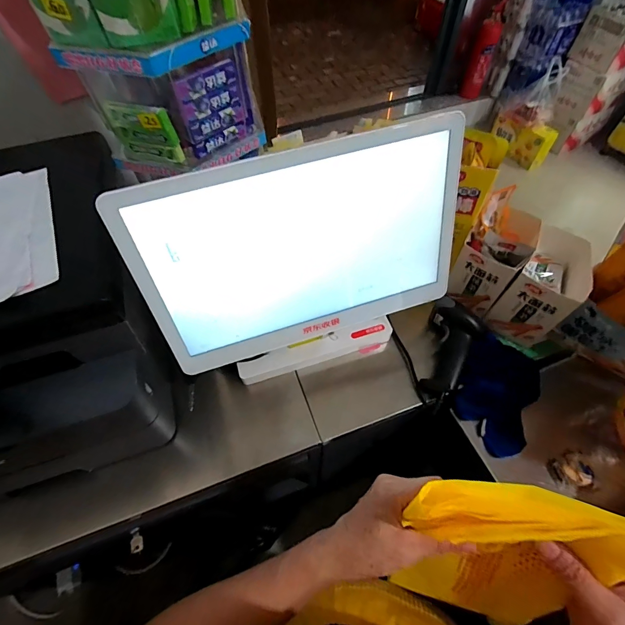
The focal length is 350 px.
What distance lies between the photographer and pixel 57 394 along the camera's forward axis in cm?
37.0

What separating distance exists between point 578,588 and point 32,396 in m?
0.51

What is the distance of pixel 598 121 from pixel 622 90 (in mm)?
164

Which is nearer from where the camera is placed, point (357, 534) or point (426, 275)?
point (357, 534)

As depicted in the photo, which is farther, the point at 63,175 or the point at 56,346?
the point at 63,175

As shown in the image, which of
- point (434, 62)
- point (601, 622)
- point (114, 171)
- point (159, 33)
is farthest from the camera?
point (434, 62)

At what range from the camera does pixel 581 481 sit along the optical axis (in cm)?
46.5

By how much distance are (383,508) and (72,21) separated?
1.654 feet

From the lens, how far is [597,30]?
1863 mm

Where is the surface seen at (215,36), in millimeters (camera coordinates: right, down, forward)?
(-95, -270, 335)

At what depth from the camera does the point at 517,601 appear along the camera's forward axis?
1.099 ft

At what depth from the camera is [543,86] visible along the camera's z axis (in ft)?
6.10

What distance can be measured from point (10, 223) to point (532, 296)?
653 millimetres

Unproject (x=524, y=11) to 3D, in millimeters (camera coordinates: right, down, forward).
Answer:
(1137, -1615, 1869)

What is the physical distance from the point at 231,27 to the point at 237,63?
0.120 ft

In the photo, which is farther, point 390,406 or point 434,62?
point 434,62

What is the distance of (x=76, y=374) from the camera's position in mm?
378

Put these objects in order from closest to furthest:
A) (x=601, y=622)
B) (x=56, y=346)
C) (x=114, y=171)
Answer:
(x=601, y=622) < (x=56, y=346) < (x=114, y=171)

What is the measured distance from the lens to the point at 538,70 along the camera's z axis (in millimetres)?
1973

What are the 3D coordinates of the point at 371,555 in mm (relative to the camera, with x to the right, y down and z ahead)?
(47, 196, 285)

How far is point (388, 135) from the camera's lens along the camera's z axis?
35.2cm

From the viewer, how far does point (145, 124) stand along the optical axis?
0.38 metres

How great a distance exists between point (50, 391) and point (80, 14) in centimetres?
36.3
